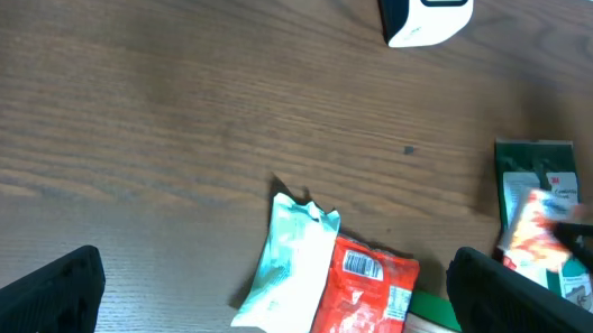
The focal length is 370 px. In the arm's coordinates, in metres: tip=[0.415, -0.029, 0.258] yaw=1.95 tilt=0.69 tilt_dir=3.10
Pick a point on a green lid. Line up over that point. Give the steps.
Green lid: at (430, 306)
Spot straight below the gripper: (178, 216)
Error right in the image ≈ 0.258 m
Error up in the image ≈ -0.092 m
Image right, in the arm's axes = (cos(yaw), sin(yaw)) = (cos(1.95), sin(1.95)) = (-0.370, 0.929)
Image up, in the arm's axes = (-sin(yaw), cos(yaw)) = (-0.929, -0.370)
Move = error right * image right + error up * image up = 0.258 * (-0.370, 0.929) + (-0.092) * (-0.929, -0.370) = (-0.010, 0.274) m
Goal = tip + move = (0.415, -0.029) + (-0.010, 0.274) = (0.405, 0.245) m
Length of the move = sqrt((-0.010)^2 + 0.274^2) = 0.274 m
Lined up before the move (within 0.02 m)? 0.274 >= 0.02, so no
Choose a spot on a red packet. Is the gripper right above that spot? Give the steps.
Red packet: at (373, 276)
Spot straight below the gripper: (178, 216)
Error right in the image ≈ 0.190 m
Error up in the image ≈ -0.058 m
Image right, in the arm's axes = (cos(yaw), sin(yaw)) = (cos(1.95), sin(1.95)) = (-0.370, 0.929)
Image up, in the arm's axes = (-sin(yaw), cos(yaw)) = (-0.929, -0.370)
Move = error right * image right + error up * image up = 0.190 * (-0.370, 0.929) + (-0.058) * (-0.929, -0.370) = (-0.016, 0.198) m
Goal = tip + move = (0.415, -0.029) + (-0.016, 0.198) = (0.399, 0.169) m
Length of the move = sqrt((-0.016)^2 + 0.198^2) = 0.199 m
Lined up (within 0.02 m)? 0.199 >= 0.02, so no
